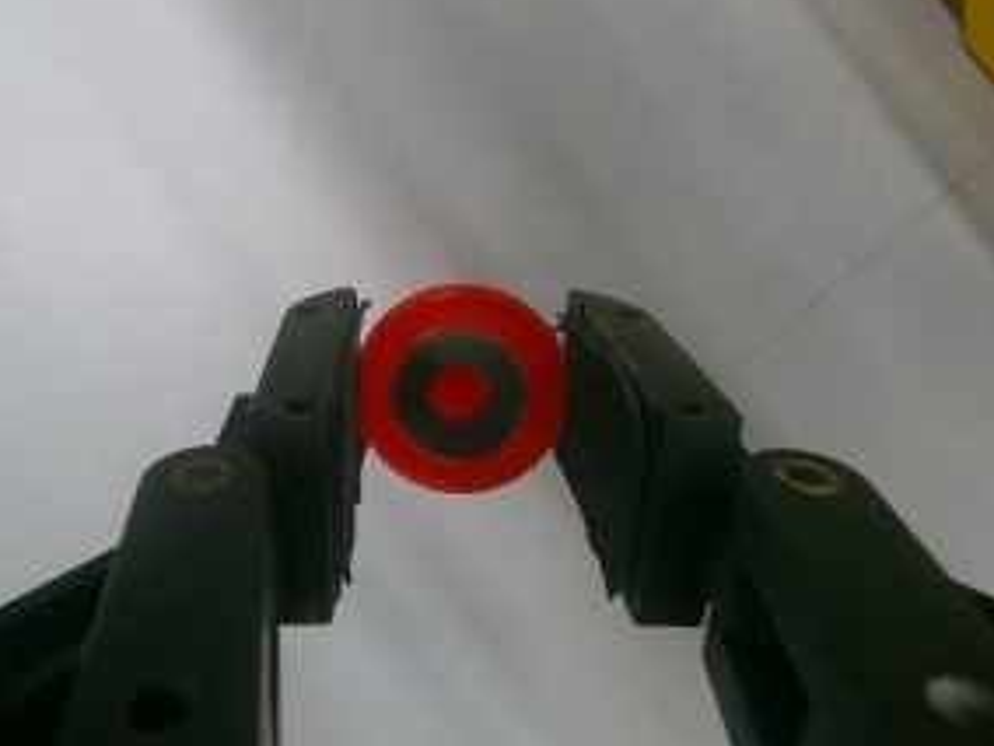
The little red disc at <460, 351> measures 2.4 cm across.
